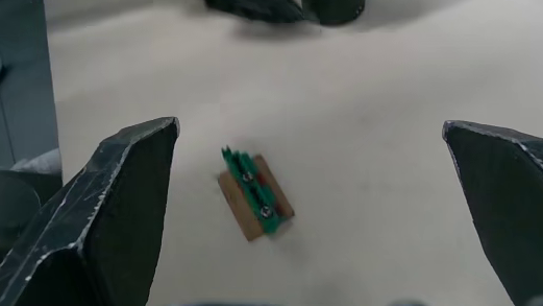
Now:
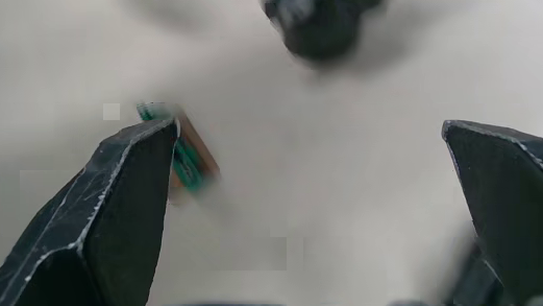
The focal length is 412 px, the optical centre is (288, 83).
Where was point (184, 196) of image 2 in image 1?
[260, 236]
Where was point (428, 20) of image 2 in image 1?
[503, 77]
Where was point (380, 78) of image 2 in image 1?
hidden
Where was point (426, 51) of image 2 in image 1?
[501, 109]
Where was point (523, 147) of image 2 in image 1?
on the gripper
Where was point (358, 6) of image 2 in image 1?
moved
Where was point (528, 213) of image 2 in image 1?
on the gripper
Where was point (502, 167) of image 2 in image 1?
on the gripper
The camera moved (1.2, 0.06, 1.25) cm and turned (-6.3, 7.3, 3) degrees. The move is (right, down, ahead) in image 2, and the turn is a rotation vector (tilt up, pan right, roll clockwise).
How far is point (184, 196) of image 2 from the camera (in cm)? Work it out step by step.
Same point in image 1: (260, 236)
Lens distortion: small
Corrected for the turn = (260, 236) rotated by (6.3, -7.3, -3) degrees = (215, 191)
Parallax in x = 215 - 184 = 31 px
Pixels from centre = 215 - 288 = -73 px
Depth = (focal length * move right - pixels from centre * move ahead) / parallax = (412 * 1.2 - (-73) * 1.25) / 31 = (494.4 - (-91.25)) / 31 = 585.65 / 31 = 18.9 cm
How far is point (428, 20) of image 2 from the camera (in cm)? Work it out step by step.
Same point in image 1: (503, 77)
Lens distortion: small
Corrected for the turn = (503, 77) rotated by (6.3, -7.3, -3) degrees = (440, 24)
Parallax in x = 440 - 428 = 12 px
Pixels from centre = 440 - 288 = 152 px
Depth = (focal length * move right - pixels from centre * move ahead) / parallax = (412 * 1.2 - 152 * 1.25) / 12 = (494.4 - 190) / 12 = 304.4 / 12 = 25.4 cm
